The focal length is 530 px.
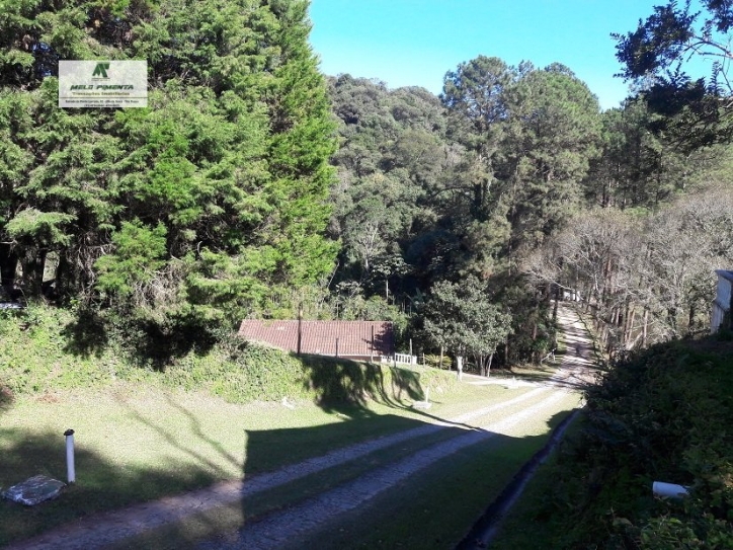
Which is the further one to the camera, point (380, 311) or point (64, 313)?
point (380, 311)

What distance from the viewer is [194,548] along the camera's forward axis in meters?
6.32

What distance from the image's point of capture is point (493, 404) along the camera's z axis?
26719 mm

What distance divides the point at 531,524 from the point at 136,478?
610 cm

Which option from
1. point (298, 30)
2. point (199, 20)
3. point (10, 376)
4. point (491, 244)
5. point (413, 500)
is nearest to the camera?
point (413, 500)

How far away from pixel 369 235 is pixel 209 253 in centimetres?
4077

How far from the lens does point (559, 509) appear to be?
278 inches

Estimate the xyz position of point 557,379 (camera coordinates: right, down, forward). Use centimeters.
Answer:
(1529, 836, 4212)

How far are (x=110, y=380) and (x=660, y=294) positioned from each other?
89.4 feet

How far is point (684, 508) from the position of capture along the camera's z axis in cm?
363

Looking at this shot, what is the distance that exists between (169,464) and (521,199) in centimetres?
4019

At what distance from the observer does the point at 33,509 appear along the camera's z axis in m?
6.76

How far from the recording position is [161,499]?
25.5 feet

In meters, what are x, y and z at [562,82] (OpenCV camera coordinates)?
(20.47, -20.10, 54.94)

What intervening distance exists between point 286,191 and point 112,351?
8.23 metres

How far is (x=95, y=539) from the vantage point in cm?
629

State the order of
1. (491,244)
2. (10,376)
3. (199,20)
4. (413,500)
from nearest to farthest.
(413,500), (10,376), (199,20), (491,244)

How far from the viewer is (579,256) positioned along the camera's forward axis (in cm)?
3466

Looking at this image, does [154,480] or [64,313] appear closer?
[154,480]

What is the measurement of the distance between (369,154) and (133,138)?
197ft

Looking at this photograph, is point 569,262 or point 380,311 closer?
point 569,262

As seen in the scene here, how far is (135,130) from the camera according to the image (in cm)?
1219

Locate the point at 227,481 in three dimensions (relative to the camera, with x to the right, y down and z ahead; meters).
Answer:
(-2.38, 3.53, 8.98)
